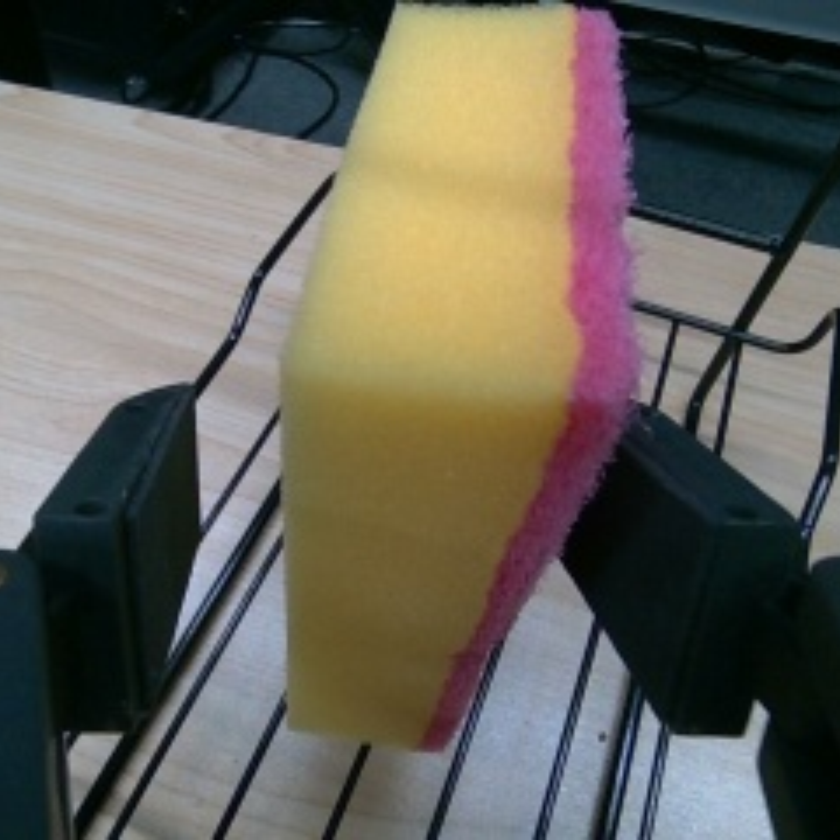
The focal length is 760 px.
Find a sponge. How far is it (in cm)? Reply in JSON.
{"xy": [460, 355], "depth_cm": 6.7}
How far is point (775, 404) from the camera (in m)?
0.24
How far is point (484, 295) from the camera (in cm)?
7.0
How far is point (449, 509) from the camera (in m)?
0.08
